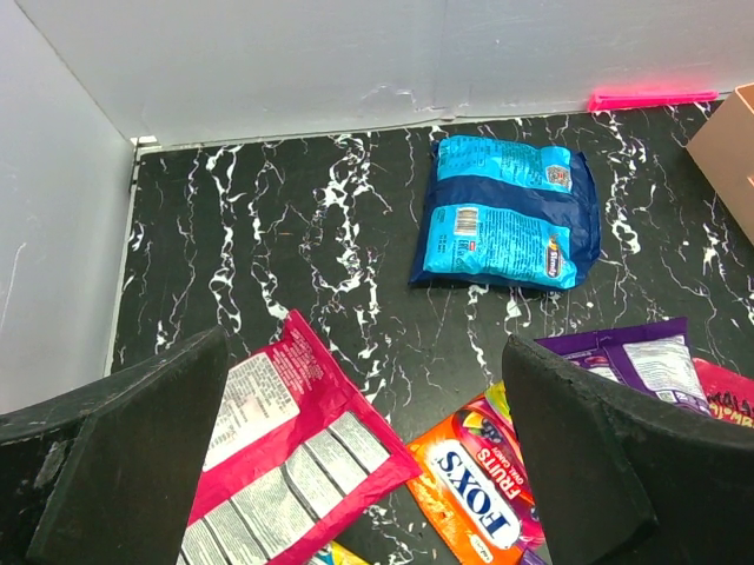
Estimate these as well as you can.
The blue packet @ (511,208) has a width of 18.6 cm.
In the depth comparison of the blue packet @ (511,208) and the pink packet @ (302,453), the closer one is the pink packet.
